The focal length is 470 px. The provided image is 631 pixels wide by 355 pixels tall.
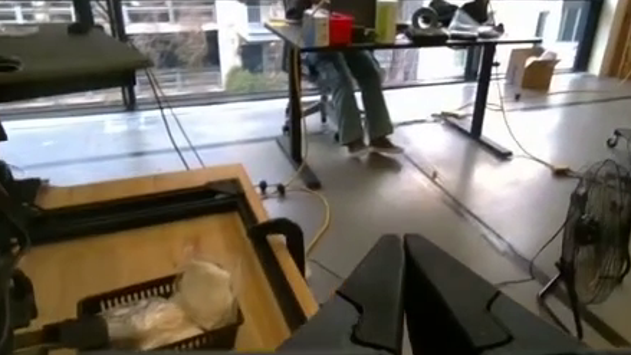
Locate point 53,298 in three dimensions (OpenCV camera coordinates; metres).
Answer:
(-0.324, 0.151, 0.617)

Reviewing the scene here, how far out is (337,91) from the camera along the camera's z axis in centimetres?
287.4

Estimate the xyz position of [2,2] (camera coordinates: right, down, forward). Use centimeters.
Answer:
(-194.2, -109.7, 308.1)

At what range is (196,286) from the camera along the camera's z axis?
51.1cm

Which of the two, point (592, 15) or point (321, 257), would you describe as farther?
point (592, 15)

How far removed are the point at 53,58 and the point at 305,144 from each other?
2178 mm

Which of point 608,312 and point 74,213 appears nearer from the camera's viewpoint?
point 74,213

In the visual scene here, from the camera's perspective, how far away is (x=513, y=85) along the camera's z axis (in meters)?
4.48

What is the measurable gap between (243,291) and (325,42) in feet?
6.17

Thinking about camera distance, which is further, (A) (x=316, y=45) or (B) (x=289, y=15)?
(B) (x=289, y=15)

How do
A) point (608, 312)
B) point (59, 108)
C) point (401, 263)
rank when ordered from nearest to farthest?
point (401, 263) → point (608, 312) → point (59, 108)

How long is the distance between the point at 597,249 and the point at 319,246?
115.3cm

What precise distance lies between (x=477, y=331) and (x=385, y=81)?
4.24 m

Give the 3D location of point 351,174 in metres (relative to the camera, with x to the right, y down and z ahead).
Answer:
(0.225, -0.018, 2.802)

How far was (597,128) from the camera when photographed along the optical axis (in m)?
3.48

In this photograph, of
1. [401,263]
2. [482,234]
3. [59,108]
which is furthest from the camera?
[59,108]

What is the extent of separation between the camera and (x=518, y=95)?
4.22 metres

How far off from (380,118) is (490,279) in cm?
139.7

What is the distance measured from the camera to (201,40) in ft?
11.84

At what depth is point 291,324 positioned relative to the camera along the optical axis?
1.852 ft

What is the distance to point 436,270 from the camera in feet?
0.27

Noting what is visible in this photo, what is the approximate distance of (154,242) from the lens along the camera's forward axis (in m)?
0.72

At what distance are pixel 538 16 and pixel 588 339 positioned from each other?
400.5 centimetres
